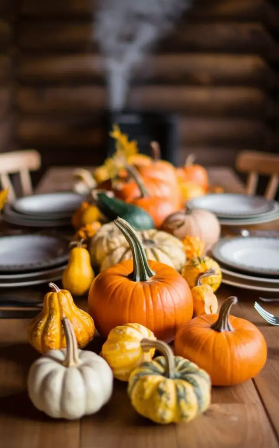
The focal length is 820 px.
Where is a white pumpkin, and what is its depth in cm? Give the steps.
Pixel: (69, 380)
Endpoints: (28, 392), (111, 370)
Apparent span = sqrt((111 - 28)^2 + (392 - 370)^2) = 86 px
True span ≈ 12.3 cm
Distance = focal length * true span / apparent span = 820 * 12.3 / 86 = 117.3 cm
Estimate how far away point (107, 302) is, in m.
1.362
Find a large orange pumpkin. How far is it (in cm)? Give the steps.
Pixel: (140, 294)
Endpoints: (99, 274), (191, 317)
Apparent span = sqrt((191 - 99)^2 + (317 - 274)^2) = 102 px
True span ≈ 16.9 cm
Distance = focal length * true span / apparent span = 820 * 16.9 / 102 = 135.9 cm
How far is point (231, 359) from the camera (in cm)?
125.2
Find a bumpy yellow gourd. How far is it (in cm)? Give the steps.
Pixel: (169, 387)
Endpoints: (132, 371), (208, 404)
Apparent span = sqrt((208 - 132)^2 + (404 - 371)^2) = 83 px
True span ≈ 11.7 cm
Distance = focal length * true span / apparent span = 820 * 11.7 / 83 = 115.6 cm
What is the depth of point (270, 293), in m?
1.606
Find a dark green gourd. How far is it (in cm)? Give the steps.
Pixel: (124, 211)
Endpoints: (95, 199), (154, 225)
Apparent span = sqrt((154 - 95)^2 + (225 - 199)^2) = 64 px
True span ≈ 14.1 cm
Distance = focal length * true span / apparent span = 820 * 14.1 / 64 = 180.7 cm
